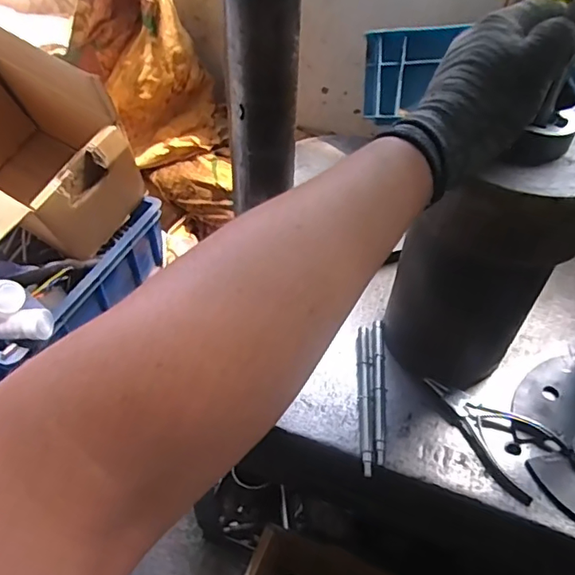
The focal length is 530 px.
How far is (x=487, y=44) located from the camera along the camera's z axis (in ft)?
1.038

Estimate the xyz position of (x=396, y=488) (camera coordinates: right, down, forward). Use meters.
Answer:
(0.167, 0.308, 0.806)

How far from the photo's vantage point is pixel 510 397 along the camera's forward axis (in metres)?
0.539

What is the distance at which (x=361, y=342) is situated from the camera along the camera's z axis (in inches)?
22.49

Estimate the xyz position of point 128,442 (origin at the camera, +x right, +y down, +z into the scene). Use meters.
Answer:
(-0.054, 0.052, 0.178)

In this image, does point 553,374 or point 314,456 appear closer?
point 553,374

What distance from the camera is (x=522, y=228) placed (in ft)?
1.220

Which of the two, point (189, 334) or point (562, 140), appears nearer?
point (189, 334)

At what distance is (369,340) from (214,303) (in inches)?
15.19

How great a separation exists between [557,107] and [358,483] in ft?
2.048

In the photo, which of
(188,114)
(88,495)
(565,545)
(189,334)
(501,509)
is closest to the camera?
(88,495)

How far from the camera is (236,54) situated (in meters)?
0.437

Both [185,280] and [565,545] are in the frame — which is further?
[565,545]

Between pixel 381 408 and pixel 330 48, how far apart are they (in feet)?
2.587

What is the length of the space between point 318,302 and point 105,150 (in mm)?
692

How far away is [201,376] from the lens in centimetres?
19.1

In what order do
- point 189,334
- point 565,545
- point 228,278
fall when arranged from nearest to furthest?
point 189,334 → point 228,278 → point 565,545

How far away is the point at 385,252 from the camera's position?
1.008 ft

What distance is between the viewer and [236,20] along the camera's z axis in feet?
1.369

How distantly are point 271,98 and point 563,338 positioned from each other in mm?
415

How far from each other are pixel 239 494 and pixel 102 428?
0.750 meters

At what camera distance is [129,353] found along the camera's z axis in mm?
187

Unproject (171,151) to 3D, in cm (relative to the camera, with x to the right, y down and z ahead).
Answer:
(-24.7, -29.0, 112.2)
